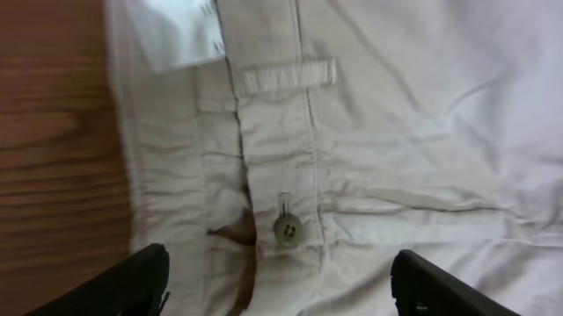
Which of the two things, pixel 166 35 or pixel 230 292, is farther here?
pixel 230 292

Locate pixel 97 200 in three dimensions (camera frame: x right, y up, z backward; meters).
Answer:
(-0.104, -0.023, -0.159)

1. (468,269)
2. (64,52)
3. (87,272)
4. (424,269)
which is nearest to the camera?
(424,269)

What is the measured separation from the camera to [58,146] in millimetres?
151

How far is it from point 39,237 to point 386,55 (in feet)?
0.74

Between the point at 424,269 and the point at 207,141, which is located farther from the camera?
the point at 207,141

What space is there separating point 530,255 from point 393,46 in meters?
0.17

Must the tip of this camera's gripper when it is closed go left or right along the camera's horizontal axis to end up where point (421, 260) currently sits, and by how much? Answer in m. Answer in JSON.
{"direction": "right", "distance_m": 0.041}

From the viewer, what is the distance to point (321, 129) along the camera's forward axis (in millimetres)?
172

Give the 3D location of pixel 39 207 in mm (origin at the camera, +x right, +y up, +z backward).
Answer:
(-133, -27, -154)

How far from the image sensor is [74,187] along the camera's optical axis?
0.16 metres

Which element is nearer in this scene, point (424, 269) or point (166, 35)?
point (424, 269)

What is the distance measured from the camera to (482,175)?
7.43 inches

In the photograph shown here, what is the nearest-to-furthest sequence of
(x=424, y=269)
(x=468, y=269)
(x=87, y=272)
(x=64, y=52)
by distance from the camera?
(x=424, y=269) → (x=64, y=52) → (x=87, y=272) → (x=468, y=269)

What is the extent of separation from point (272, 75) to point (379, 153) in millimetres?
82

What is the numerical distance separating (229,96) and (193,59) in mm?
27

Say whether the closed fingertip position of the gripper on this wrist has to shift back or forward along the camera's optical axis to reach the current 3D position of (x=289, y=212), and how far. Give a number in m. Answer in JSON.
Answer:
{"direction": "forward", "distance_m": 0.079}

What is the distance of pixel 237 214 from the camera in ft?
0.57

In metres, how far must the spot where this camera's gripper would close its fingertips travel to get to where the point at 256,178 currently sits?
0.08

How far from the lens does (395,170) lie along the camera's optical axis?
18.2 cm

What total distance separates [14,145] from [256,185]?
12.8 cm

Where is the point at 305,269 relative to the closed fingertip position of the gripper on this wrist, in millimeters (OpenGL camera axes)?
(15, -34, -80)

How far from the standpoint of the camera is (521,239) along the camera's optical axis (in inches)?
7.72

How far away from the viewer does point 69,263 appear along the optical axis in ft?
0.53

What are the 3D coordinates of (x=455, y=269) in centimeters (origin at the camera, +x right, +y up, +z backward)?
(11.7, -7.5, -19.1)

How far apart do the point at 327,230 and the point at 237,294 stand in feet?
0.23

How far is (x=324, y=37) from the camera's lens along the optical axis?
164 mm
